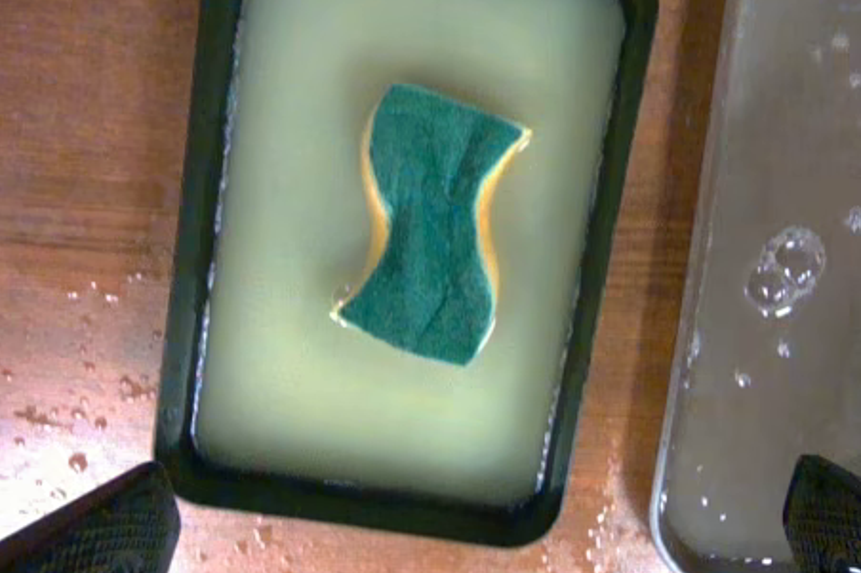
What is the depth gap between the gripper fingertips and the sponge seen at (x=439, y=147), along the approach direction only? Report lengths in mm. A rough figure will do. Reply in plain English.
204 mm from the fingertips.

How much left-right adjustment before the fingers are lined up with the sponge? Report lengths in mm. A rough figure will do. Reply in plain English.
It's 21 mm left.

